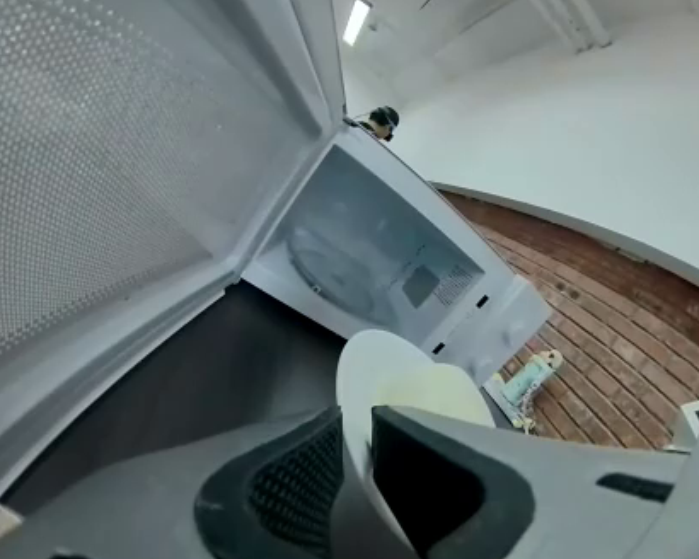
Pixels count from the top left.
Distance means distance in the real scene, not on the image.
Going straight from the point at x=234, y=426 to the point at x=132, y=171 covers 18.3 centimetres.
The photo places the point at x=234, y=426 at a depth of 17.3 centimetres.
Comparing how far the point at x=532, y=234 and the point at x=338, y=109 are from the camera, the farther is the point at x=532, y=234.
